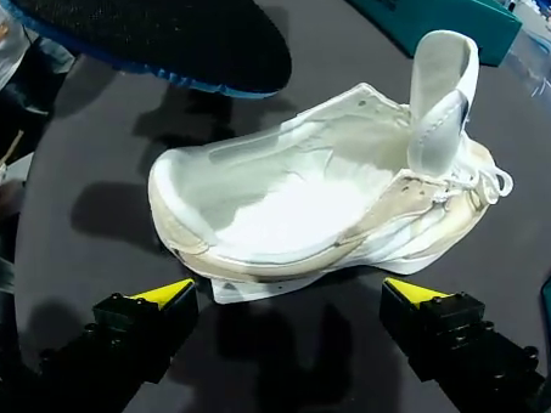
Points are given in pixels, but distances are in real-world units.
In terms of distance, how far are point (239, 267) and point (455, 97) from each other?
0.388 feet

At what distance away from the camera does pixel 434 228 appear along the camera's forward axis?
0.156 meters

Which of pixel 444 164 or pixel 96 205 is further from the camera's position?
pixel 96 205

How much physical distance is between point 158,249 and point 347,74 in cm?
30.4

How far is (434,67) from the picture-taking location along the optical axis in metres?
0.098

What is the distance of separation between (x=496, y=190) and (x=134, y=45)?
232mm

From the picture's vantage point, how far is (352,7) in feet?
1.334

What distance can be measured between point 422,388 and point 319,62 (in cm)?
39.3

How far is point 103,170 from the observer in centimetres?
24.0

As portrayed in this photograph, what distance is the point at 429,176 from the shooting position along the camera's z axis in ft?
0.356

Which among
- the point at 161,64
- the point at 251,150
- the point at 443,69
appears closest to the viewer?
the point at 161,64

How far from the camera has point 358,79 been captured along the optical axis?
29.6cm

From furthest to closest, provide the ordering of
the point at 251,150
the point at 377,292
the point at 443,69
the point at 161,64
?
the point at 377,292 → the point at 251,150 → the point at 443,69 → the point at 161,64

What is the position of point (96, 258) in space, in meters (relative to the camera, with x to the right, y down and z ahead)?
(-0.172, 0.052, 0.201)

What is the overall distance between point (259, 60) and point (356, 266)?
16.9 cm

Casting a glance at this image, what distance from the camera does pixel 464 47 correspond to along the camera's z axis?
0.237 ft

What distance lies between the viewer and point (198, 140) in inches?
10.01

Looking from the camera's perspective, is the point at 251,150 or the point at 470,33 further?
the point at 470,33

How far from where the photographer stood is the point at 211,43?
80mm

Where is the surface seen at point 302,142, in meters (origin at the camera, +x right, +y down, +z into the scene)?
(0.016, -0.038, 0.148)

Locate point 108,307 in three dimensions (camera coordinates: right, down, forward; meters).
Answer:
(-0.055, 0.034, 0.067)

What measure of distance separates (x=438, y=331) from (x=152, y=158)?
272 millimetres

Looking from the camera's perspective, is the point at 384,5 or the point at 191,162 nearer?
the point at 191,162
